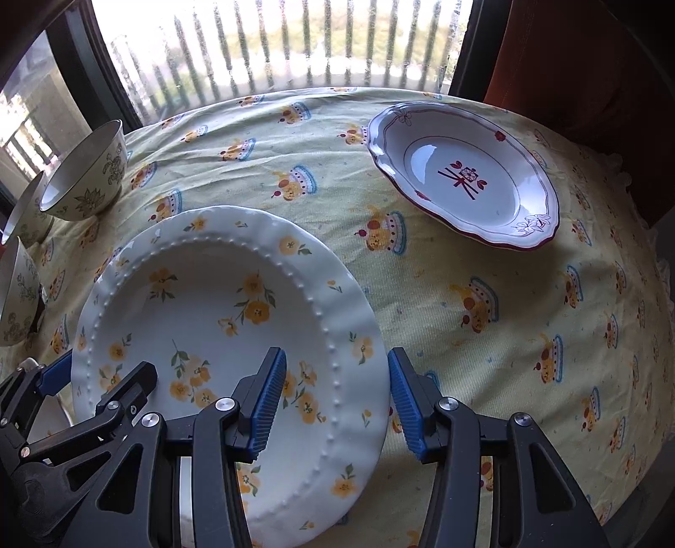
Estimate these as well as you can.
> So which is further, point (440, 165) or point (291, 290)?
Point (440, 165).
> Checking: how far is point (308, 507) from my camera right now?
Approximately 85 millimetres.
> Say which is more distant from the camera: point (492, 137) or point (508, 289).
Point (492, 137).
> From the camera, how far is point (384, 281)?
Approximately 164 millimetres.
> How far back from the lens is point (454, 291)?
Approximately 161 millimetres.
